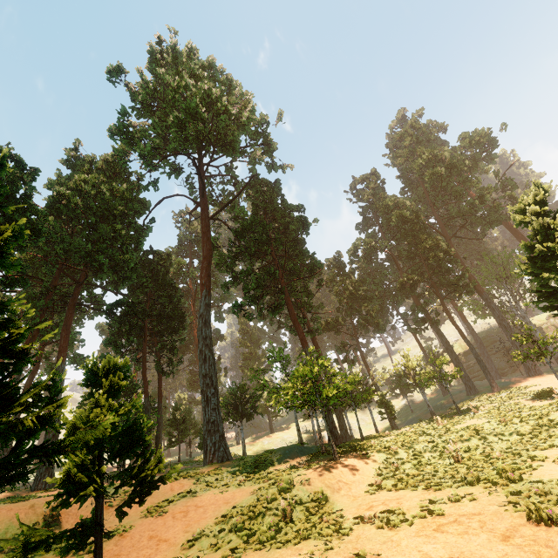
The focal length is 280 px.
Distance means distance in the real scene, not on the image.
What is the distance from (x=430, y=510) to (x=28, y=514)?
53.4 feet

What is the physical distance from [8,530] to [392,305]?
143ft

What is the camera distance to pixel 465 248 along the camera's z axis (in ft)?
171

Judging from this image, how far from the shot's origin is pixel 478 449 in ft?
42.2

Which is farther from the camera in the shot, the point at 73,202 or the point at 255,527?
the point at 73,202

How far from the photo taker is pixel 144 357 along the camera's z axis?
28.6m

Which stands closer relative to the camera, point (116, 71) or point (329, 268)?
point (116, 71)

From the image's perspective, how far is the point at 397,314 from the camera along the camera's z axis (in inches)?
1731

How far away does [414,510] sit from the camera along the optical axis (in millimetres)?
8438

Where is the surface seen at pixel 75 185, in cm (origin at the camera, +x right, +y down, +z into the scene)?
(-2112, -972, 2894)

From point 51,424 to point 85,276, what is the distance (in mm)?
30862

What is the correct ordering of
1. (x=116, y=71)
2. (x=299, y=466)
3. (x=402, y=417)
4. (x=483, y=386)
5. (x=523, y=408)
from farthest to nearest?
(x=402, y=417) → (x=483, y=386) → (x=116, y=71) → (x=523, y=408) → (x=299, y=466)

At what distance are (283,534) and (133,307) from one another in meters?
25.3

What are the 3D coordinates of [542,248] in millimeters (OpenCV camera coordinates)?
(13611, -1597, 14398)

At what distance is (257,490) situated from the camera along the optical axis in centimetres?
1244

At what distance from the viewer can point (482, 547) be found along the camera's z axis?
5.95 meters

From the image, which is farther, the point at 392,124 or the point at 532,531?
the point at 392,124

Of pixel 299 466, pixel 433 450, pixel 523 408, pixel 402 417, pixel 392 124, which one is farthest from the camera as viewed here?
pixel 392 124

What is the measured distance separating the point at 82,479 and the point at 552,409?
66.0ft

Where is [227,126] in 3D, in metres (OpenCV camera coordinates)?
(-5.76, -17.19, 31.52)

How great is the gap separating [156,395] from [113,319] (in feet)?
79.4

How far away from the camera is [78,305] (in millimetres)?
29281

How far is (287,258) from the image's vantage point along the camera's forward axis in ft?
103
